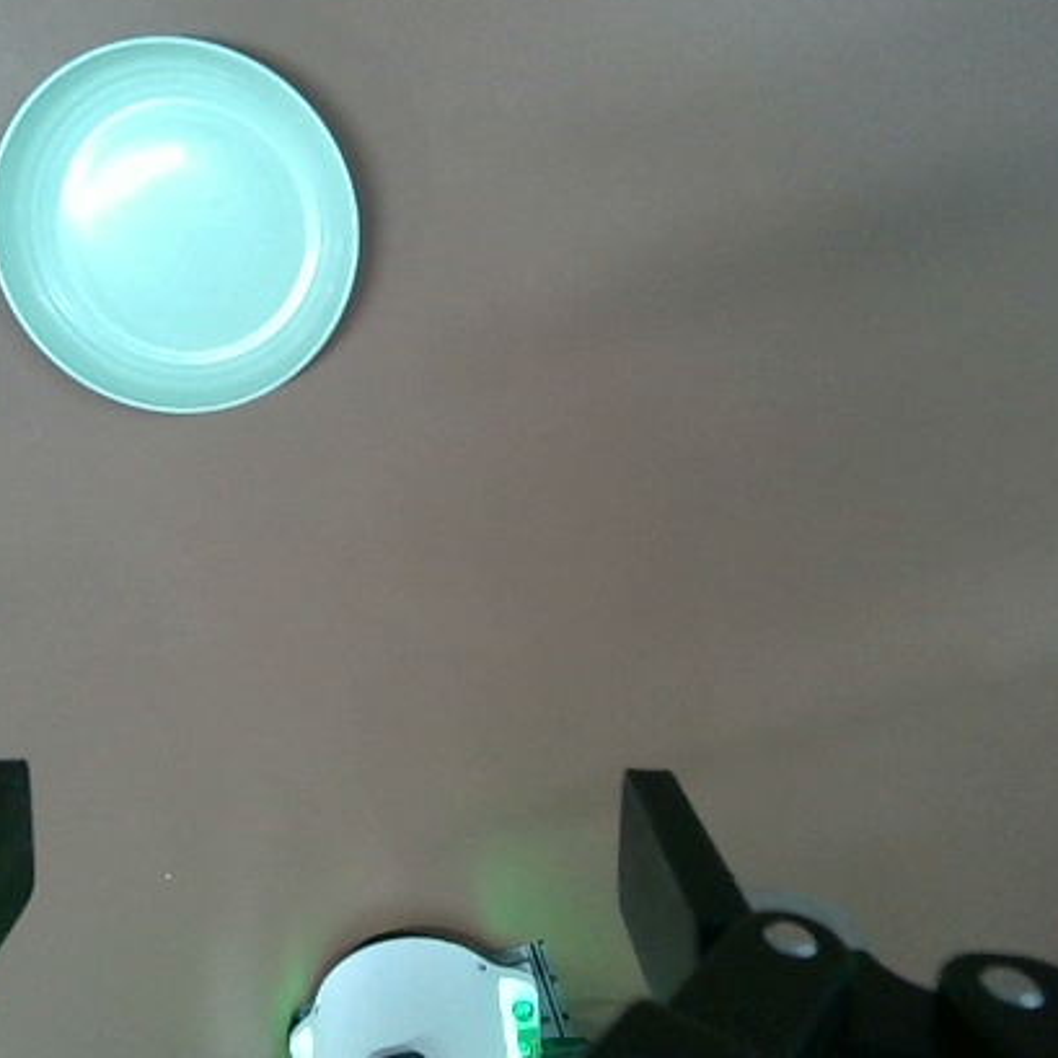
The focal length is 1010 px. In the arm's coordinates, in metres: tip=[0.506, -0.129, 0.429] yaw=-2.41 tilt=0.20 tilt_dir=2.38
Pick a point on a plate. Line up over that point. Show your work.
Plate: pixel (172, 215)
Spot straight below the gripper: (360, 344)
Offset right in the picture ≈ -0.103 m
Offset up in the picture ≈ 0.076 m
Picture right, in the arm's axes = (cos(yaw), sin(yaw)) = (cos(-2.41), sin(-2.41)) = (-0.744, -0.668)
Picture up, in the arm's axes = (-sin(yaw), cos(yaw)) = (0.668, -0.744)
Move = offset right × picture right + offset up × picture up = -0.103 × (-0.744, -0.668) + 0.076 × (0.668, -0.744) = (0.127, 0.012) m
Target = tip + move = (0.506, -0.129) + (0.127, 0.012) = (0.633, -0.117) m
Length of the move = √(0.127² + 0.012²) = 0.128 m
Lined up to begin with (within 0.02 m)? 0.128 ≥ 0.02, so no
